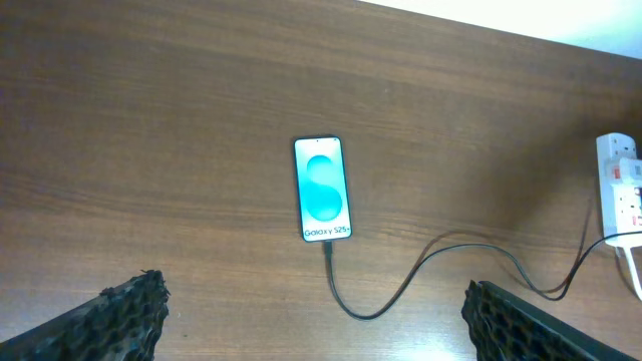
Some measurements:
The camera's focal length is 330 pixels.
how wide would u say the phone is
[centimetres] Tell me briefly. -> Somewhere near 7.7cm.
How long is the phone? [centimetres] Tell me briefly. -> Estimated 16.0cm.
